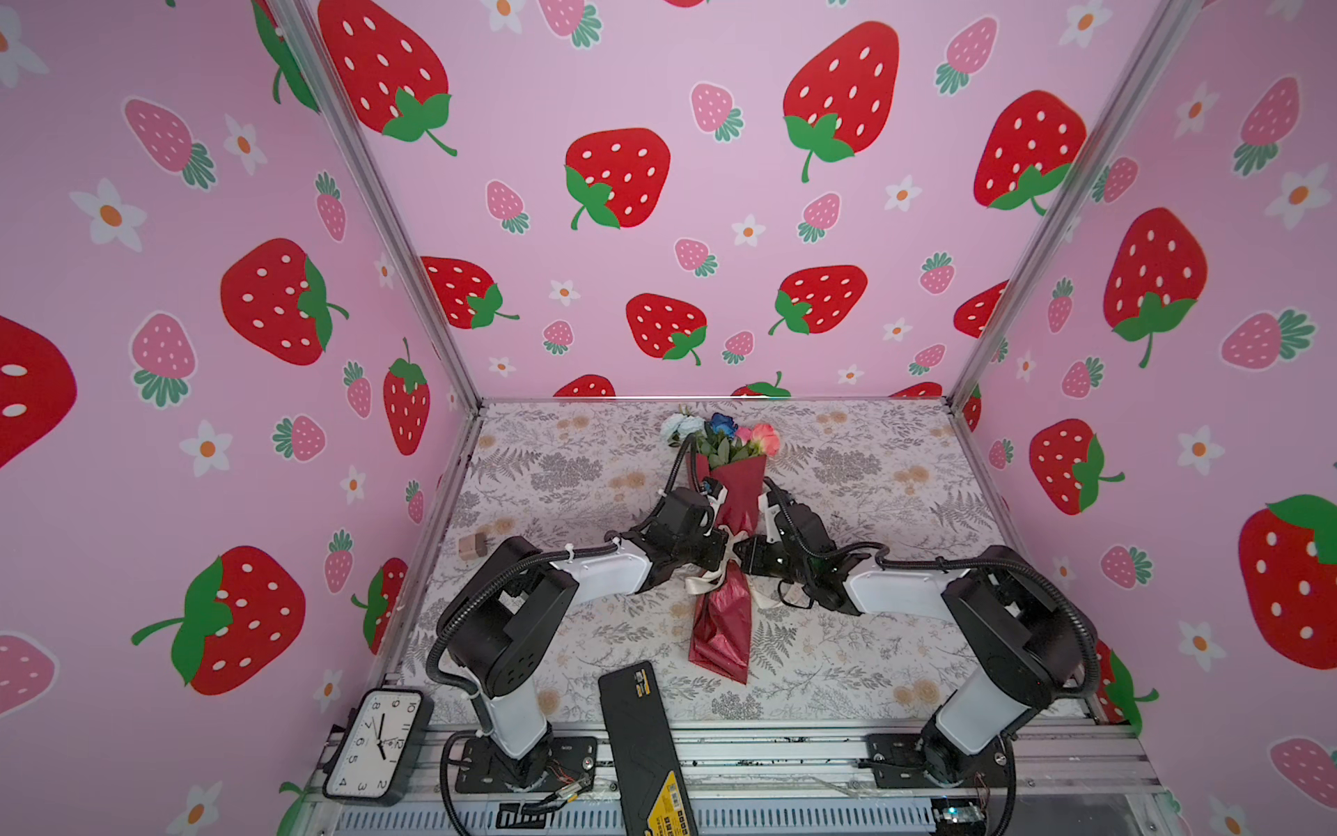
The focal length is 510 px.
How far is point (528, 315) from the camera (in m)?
1.10
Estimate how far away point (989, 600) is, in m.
0.49
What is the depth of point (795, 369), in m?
1.22
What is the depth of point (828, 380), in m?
1.24
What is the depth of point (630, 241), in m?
0.97
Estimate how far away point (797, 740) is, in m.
0.79
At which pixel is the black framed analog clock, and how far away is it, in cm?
(383, 728), 76.3 cm
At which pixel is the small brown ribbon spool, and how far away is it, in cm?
(478, 541), 98.8 cm
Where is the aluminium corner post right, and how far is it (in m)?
(961, 391), 1.242 m
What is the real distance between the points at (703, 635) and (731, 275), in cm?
69.2
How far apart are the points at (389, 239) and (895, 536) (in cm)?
110.9
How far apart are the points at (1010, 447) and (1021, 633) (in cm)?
74.1
